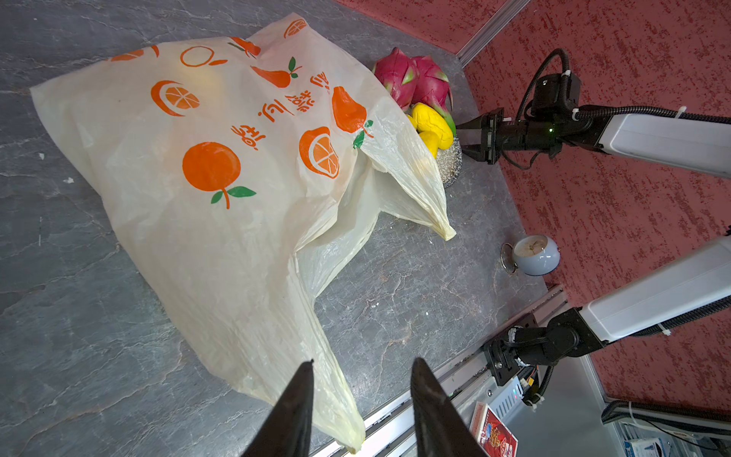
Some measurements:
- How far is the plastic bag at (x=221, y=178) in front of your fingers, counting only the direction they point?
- 13.6 centimetres
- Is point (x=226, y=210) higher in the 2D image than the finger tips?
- yes
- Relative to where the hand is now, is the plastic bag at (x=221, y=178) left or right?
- left
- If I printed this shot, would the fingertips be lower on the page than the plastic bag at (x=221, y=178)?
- yes
